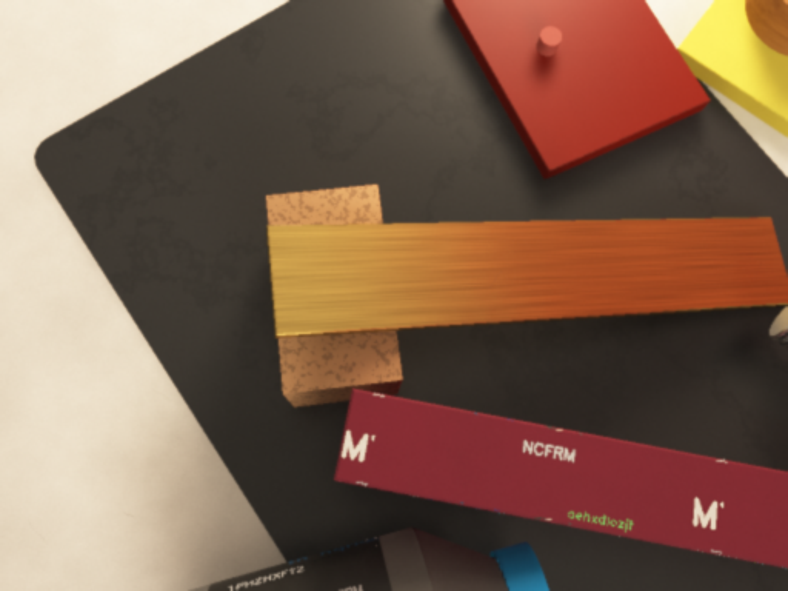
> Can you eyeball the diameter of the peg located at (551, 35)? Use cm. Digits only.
1.0
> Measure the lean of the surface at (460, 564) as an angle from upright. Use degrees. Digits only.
34
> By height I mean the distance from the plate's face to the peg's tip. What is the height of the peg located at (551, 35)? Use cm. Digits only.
0.9
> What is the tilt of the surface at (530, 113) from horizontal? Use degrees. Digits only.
0
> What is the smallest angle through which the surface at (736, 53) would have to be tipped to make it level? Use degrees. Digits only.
0
